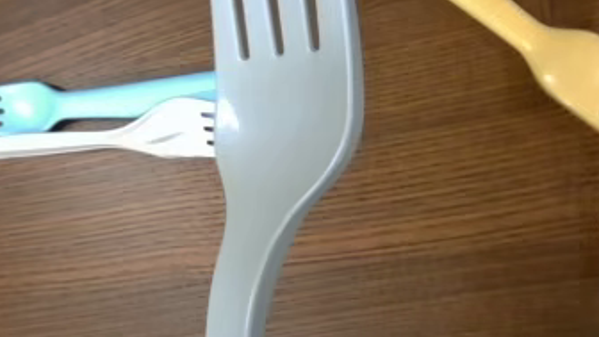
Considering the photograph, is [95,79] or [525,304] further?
[95,79]

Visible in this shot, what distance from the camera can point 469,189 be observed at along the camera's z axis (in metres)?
0.236

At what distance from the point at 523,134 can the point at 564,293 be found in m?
0.063

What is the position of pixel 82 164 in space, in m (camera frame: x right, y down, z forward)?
(-0.102, -0.002, 0.263)

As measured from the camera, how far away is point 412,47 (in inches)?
9.46

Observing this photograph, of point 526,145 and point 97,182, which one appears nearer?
point 526,145

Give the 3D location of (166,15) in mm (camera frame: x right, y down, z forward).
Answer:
(-59, -67, 257)

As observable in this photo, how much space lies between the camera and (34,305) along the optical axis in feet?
0.879

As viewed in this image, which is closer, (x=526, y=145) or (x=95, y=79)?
(x=526, y=145)

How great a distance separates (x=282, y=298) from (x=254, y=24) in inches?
6.81

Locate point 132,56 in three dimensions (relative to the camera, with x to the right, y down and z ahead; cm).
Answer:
(-7.5, -5.0, 25.9)

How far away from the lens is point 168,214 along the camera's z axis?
256mm

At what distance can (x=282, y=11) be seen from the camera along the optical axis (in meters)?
0.094

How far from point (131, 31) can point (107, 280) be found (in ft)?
0.377

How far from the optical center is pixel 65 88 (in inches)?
10.43

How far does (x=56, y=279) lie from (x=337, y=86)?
22.2 cm

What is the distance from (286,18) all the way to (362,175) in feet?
0.504

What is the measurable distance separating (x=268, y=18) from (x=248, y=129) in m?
0.018

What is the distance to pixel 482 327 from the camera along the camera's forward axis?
0.235 metres

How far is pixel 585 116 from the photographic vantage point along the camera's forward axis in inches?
9.01

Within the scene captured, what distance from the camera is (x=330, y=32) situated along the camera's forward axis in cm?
9.4
